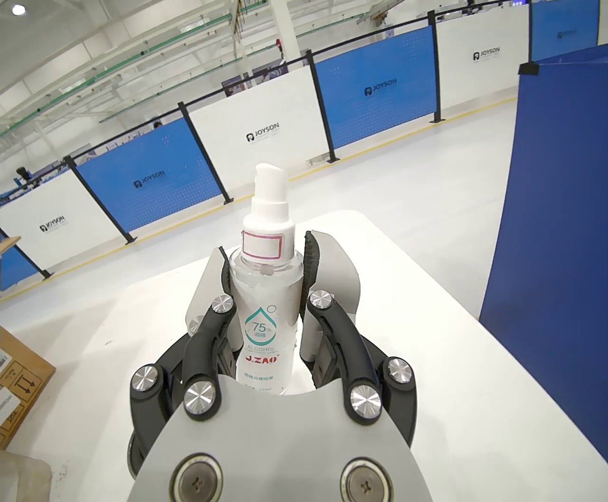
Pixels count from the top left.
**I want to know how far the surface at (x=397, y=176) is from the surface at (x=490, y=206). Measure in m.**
Close to 0.824 m.

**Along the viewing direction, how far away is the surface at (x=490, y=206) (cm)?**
Maybe 126.9 cm.

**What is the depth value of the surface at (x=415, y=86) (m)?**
Roughly 2.530 m from the viewpoint.

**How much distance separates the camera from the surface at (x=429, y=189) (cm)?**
The surface at (x=429, y=189) sits about 163.2 cm away.

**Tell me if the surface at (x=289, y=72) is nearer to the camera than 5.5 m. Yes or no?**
Yes.

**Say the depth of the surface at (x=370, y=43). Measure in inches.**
Roughly 89.9 in from the viewpoint.

